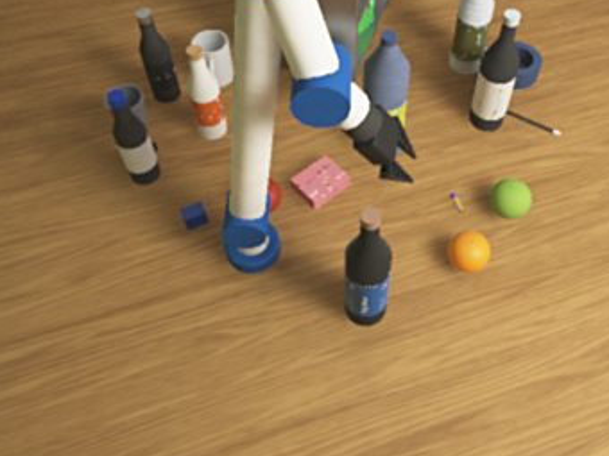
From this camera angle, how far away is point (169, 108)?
1494 mm

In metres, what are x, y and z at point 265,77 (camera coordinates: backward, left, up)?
(-0.856, 0.049, 0.199)

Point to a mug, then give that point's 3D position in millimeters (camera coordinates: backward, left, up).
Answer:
[215, 59], at (-1451, 191, 374)

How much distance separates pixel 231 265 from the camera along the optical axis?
1265 mm

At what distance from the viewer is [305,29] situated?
0.759m

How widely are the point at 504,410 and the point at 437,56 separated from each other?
0.848 meters

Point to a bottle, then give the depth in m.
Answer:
(156, 59), 1.392 m

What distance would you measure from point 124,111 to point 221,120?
237mm

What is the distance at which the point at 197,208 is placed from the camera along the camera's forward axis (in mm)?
1302

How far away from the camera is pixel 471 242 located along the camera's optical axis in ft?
3.898

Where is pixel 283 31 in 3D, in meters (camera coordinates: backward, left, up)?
(-0.763, 0.023, 0.233)

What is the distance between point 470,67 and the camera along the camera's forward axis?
1.492 meters

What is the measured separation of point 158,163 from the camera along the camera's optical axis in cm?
138.3

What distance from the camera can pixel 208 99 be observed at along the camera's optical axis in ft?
4.388

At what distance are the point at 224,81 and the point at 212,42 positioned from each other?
0.305 feet
